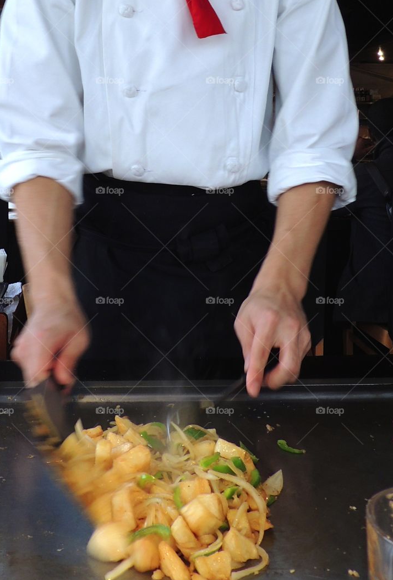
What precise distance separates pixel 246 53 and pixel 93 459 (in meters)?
0.94

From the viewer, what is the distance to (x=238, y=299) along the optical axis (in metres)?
1.73

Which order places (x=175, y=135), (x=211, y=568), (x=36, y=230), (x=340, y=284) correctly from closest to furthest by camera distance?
(x=211, y=568)
(x=36, y=230)
(x=175, y=135)
(x=340, y=284)

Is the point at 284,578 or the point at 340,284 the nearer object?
the point at 284,578

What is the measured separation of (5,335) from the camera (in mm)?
2716

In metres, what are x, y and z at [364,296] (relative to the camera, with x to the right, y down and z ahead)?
(0.95, 0.04, 4.03)

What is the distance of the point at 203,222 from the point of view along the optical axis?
5.38 feet

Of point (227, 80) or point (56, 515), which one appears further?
point (227, 80)

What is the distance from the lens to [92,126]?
1547 millimetres

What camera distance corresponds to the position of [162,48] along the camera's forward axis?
155cm

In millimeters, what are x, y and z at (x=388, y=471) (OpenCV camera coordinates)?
(359, 339, 1348)

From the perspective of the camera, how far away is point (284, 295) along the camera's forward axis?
49.3 inches

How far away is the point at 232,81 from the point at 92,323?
652 millimetres

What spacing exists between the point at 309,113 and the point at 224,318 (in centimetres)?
53

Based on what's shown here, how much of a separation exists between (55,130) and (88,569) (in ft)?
2.77

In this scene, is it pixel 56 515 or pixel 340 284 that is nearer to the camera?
pixel 56 515

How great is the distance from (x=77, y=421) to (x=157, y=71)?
0.77m

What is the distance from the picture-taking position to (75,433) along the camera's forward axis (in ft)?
4.47

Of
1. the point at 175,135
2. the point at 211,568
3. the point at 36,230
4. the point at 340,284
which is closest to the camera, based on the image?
the point at 211,568

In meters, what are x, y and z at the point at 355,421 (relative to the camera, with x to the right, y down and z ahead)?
(0.34, 0.28, 1.52)

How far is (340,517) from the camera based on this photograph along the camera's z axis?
1.20 meters

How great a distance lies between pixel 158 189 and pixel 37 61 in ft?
1.26

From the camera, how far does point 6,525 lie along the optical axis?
3.75ft
